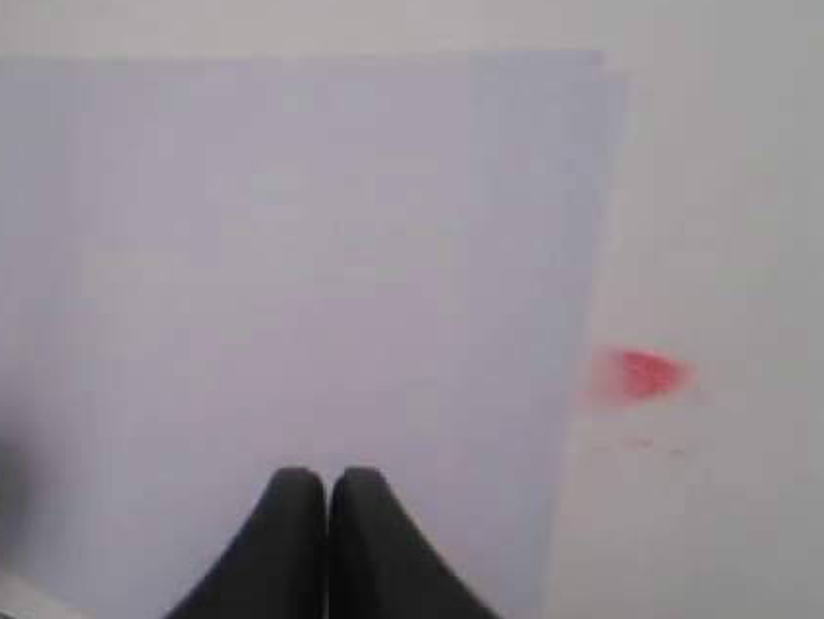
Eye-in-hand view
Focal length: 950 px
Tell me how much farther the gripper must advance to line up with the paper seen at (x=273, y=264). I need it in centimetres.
19.4 cm
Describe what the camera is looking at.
The view shows pale, flat sheets that look like paper lying on an off-white surface. A red mark is on the surface to the right of them. Two dark gripper fingers reach in from the bottom, and there is a dark blur at the left edge.
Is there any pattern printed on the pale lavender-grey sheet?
No, it looks plain.
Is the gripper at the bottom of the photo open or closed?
The two dark fingers are close together, so it looks closed or almost closed.
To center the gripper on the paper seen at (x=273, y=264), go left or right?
left
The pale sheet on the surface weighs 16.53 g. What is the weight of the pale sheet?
16.53 g
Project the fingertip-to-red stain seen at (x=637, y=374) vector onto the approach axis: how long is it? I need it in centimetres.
11.2 cm
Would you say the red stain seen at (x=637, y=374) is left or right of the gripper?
right
